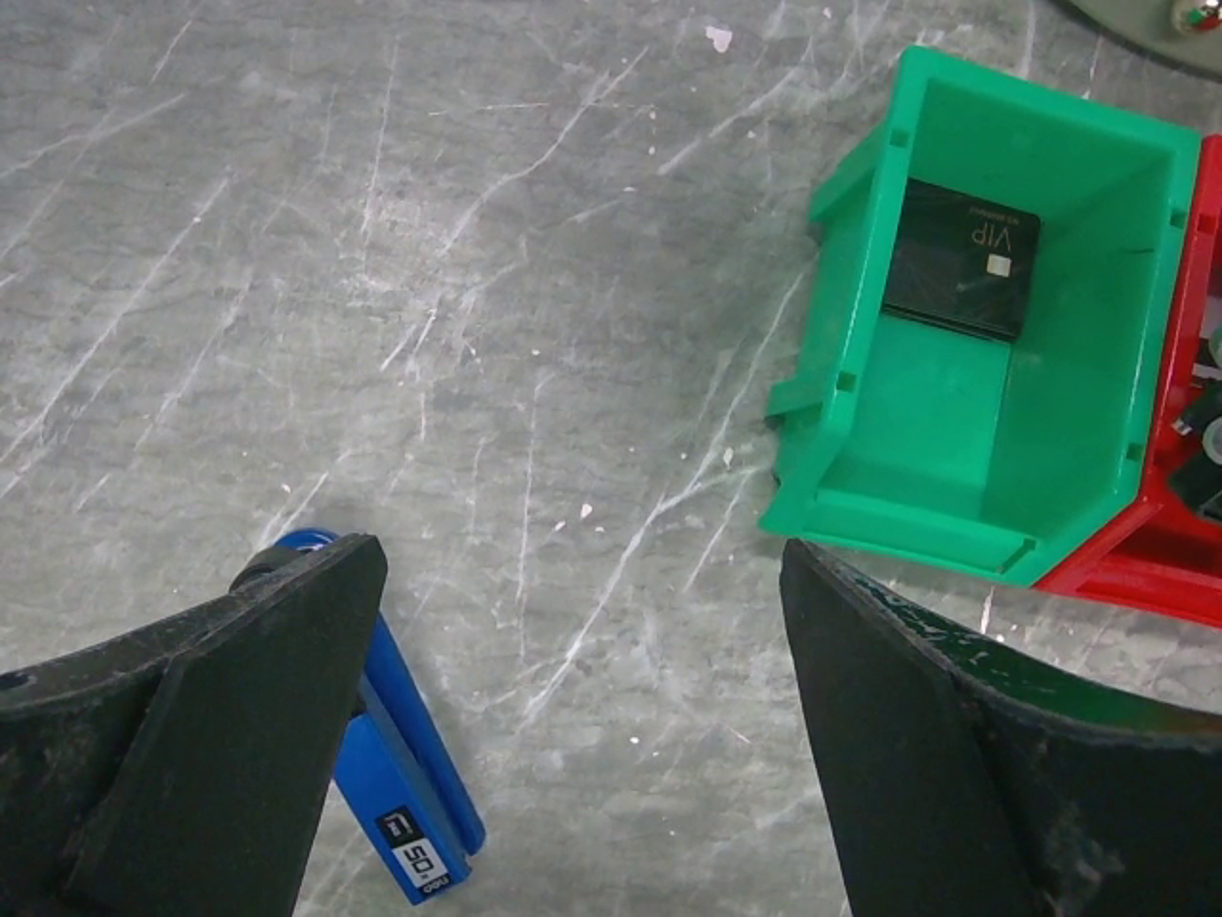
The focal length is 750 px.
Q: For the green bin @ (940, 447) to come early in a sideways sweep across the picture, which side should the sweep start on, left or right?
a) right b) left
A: a)
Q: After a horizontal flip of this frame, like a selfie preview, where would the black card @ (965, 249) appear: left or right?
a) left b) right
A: a)
